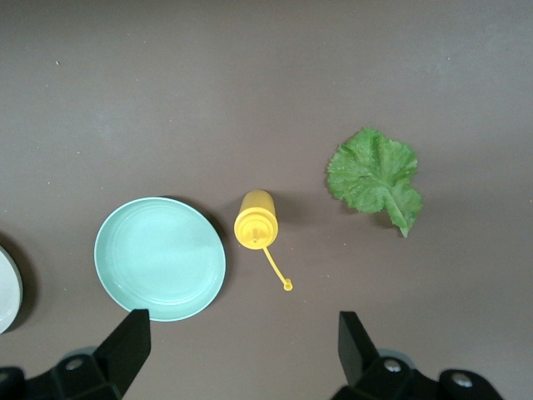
Swinging the camera left or right: which one points it more away from the leaf? left
Looking from the camera, on which side of the yellow squeeze bottle at x=256, y=222 would you find the leaf, right or left? right
